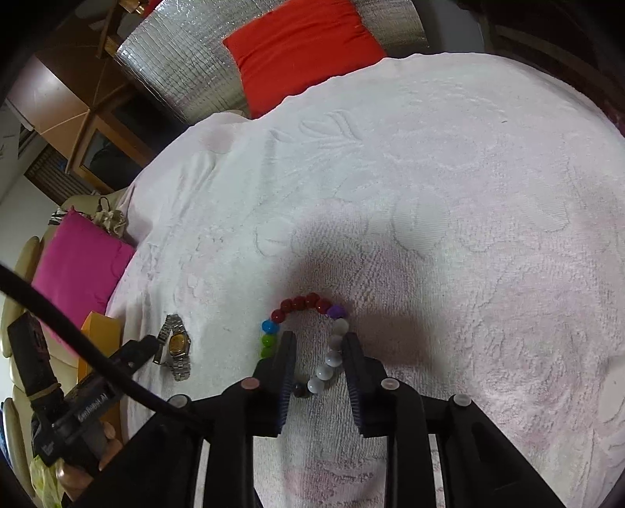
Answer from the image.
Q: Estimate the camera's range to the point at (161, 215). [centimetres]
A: Roughly 47.4 cm from the viewpoint.
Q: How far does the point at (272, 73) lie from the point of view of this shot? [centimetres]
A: It's about 45.6 cm away.
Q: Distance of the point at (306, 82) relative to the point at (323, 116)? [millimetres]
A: That's roughly 304 mm.
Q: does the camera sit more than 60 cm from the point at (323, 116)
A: nope
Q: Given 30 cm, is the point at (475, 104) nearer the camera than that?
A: yep
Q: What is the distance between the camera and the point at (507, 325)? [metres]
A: Somewhere near 0.095 m.
